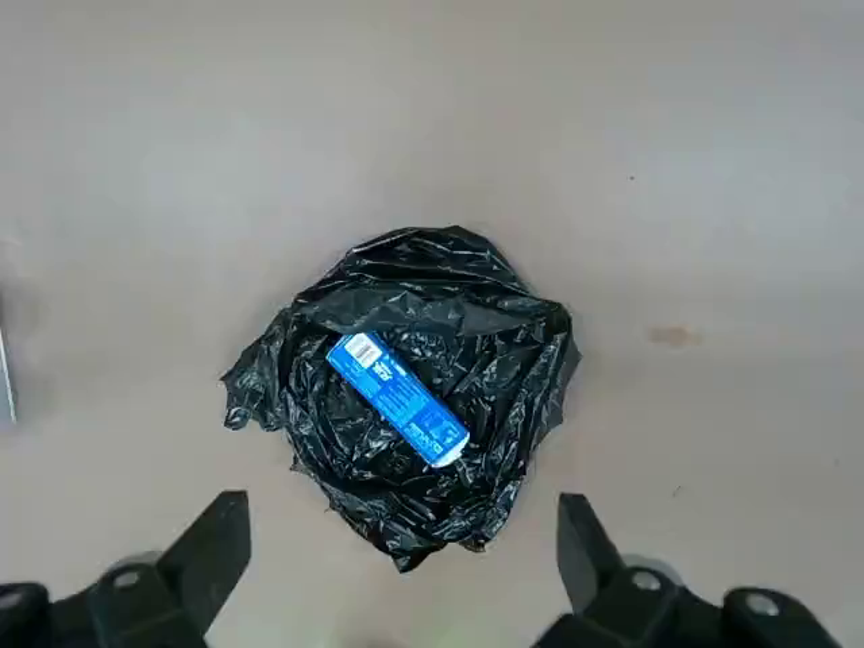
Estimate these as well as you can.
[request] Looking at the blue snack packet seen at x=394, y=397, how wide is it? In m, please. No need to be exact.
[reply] ~0.06 m.
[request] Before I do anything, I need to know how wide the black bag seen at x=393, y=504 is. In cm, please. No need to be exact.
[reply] ~33 cm.
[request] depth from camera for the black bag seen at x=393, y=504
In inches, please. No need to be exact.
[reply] ~24 in.
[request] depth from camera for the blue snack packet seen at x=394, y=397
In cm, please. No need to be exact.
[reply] ~58 cm.
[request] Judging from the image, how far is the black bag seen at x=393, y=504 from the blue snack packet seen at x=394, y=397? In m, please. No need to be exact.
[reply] ~0.14 m.
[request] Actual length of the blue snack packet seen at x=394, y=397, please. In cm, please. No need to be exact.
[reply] ~19 cm.
